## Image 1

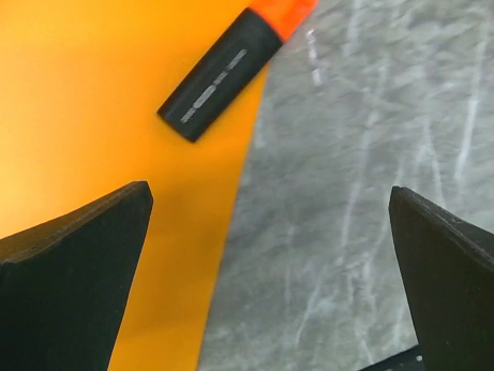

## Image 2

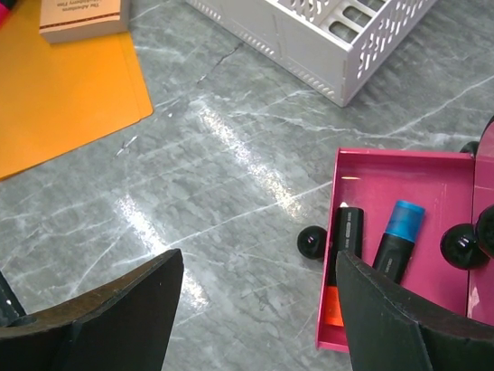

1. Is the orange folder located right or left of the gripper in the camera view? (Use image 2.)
Left.
